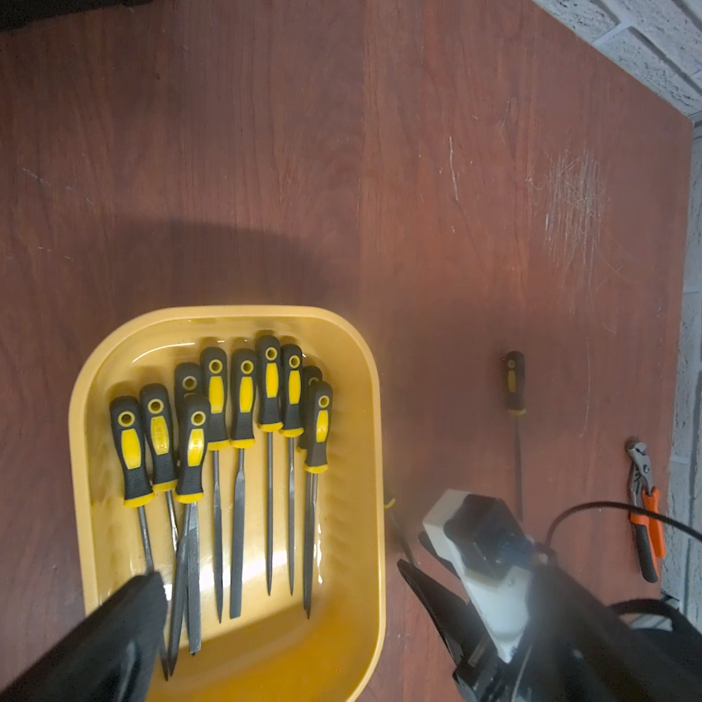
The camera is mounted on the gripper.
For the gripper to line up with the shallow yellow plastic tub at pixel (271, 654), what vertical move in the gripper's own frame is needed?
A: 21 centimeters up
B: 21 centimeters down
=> B
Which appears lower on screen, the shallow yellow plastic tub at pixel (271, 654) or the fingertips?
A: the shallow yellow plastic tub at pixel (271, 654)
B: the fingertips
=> A
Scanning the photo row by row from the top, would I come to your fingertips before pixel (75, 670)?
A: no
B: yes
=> B
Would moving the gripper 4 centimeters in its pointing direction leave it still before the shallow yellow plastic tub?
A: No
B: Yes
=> B
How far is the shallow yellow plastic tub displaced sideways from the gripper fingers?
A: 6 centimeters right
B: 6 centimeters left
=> B
